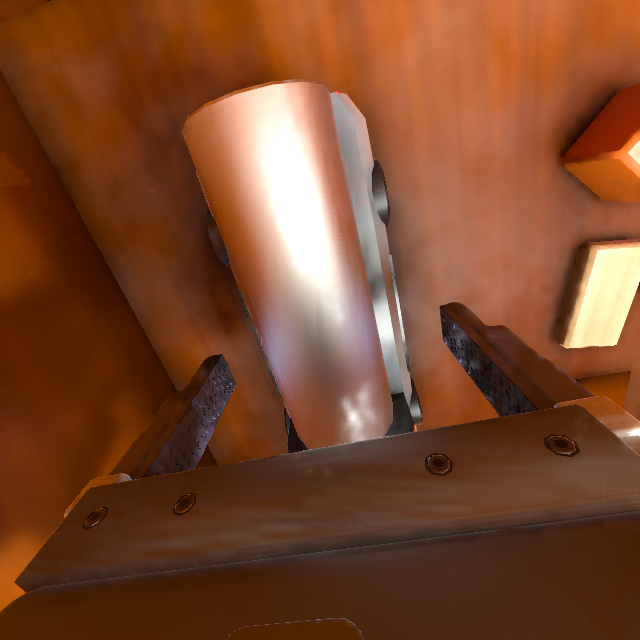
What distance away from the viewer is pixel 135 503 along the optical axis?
0.06 m

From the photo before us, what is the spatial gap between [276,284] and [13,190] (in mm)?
133

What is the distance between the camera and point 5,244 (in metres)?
0.12

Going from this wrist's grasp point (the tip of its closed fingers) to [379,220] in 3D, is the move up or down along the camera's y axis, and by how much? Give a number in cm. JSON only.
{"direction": "up", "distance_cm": 5.8}

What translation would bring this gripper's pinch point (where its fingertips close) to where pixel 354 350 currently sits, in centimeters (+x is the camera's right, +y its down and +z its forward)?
(0.7, -0.3, -4.5)

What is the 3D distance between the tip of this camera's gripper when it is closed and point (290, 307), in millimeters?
60

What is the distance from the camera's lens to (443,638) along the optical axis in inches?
1.32

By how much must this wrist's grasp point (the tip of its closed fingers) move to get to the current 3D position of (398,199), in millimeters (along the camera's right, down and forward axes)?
(35, -77, 2)

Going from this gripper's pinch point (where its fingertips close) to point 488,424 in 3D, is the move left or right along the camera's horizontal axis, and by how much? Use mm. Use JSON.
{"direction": "right", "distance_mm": 28}

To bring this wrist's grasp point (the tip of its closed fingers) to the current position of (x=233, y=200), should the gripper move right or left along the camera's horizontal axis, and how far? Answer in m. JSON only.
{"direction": "left", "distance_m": 0.030}

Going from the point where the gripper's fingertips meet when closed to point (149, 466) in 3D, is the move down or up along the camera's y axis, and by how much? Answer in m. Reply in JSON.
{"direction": "down", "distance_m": 0.032}

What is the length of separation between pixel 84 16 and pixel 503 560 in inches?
8.80

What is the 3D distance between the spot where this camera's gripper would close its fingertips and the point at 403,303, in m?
0.06

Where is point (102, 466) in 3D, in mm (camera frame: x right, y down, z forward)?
(-104, 70, 141)

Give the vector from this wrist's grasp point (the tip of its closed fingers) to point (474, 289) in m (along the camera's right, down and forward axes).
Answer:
(0.084, -0.032, 0.020)

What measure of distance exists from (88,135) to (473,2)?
7.23 inches

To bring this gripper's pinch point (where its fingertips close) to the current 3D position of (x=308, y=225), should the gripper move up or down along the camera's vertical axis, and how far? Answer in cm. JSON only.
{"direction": "up", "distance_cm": 4.2}

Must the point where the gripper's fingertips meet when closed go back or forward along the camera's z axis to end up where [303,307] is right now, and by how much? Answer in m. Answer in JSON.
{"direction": "back", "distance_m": 0.056}

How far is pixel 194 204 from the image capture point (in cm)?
15.7

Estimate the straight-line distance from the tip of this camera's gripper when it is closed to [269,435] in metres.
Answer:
0.11
